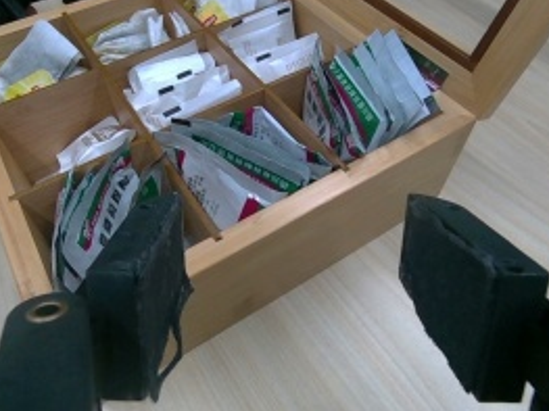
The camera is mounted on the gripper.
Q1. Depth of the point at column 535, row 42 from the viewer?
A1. about 218 mm

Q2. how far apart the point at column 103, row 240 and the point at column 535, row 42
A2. about 222 mm

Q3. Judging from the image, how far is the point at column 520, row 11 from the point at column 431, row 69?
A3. about 52 mm

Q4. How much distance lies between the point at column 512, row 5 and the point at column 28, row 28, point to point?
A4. about 283 mm

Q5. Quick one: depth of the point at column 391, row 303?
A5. about 258 mm

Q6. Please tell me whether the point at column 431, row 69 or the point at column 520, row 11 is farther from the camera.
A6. the point at column 431, row 69

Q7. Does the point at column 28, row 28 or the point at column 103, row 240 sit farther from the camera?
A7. the point at column 28, row 28

